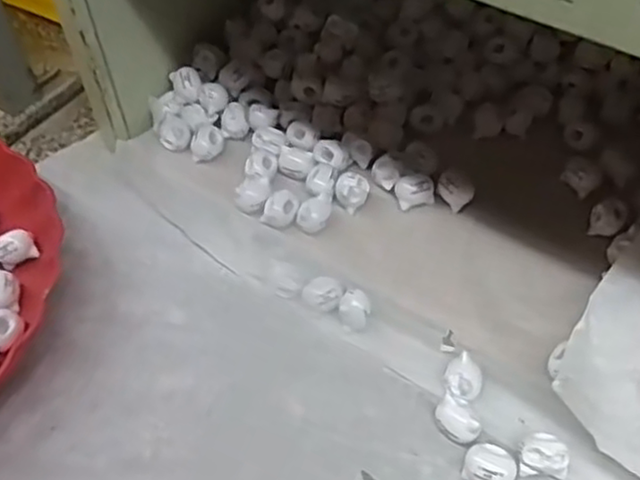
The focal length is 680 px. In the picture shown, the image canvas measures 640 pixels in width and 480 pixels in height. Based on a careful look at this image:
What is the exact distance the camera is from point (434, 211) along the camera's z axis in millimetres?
454

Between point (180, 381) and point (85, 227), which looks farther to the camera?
point (85, 227)

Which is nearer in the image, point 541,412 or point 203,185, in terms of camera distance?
point 541,412

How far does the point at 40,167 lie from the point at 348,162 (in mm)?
215

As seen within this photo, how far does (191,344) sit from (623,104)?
35.3 cm

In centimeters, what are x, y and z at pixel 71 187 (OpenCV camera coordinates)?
(-17.3, -3.6, 47.1)

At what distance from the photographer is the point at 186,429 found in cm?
38.1

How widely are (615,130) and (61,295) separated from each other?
0.395 metres

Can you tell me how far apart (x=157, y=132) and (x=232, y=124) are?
5.5 centimetres

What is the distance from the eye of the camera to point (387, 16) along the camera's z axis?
0.535 meters

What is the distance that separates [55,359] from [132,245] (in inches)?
3.51

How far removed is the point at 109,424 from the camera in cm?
38.5

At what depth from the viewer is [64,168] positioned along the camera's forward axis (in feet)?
1.579

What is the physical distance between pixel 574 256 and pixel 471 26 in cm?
20.9

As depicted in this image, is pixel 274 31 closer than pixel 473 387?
No

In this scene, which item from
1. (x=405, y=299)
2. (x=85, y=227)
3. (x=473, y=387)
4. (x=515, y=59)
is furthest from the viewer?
(x=515, y=59)

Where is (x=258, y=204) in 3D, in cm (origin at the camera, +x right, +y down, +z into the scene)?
(-4.1, -2.3, 44.8)

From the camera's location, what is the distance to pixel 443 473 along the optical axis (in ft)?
1.193

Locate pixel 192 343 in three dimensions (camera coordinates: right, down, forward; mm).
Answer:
(-78, 63, 415)

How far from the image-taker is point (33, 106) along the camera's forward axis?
0.549 metres

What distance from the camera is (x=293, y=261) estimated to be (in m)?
0.434

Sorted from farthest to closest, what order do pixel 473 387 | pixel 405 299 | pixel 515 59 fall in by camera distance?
pixel 515 59 > pixel 405 299 > pixel 473 387

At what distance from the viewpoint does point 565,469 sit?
35.4 centimetres
